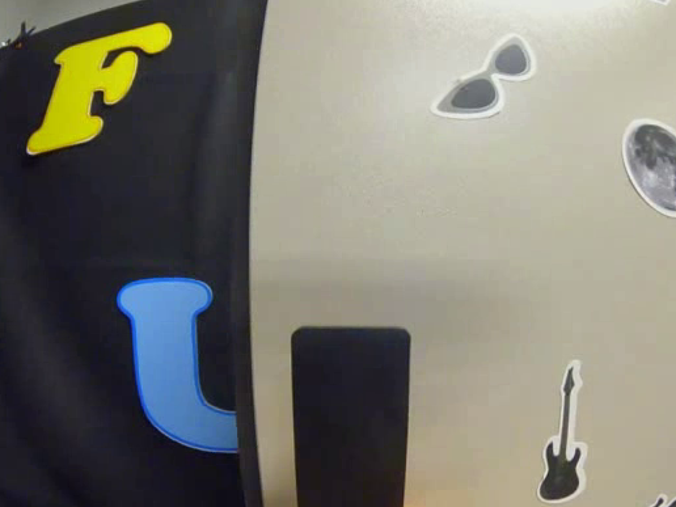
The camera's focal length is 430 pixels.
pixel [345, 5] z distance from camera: 16 cm
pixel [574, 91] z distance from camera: 14 cm
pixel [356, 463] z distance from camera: 9 cm
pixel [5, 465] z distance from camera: 59 cm
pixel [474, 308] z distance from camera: 13 cm
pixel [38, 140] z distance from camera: 73 cm
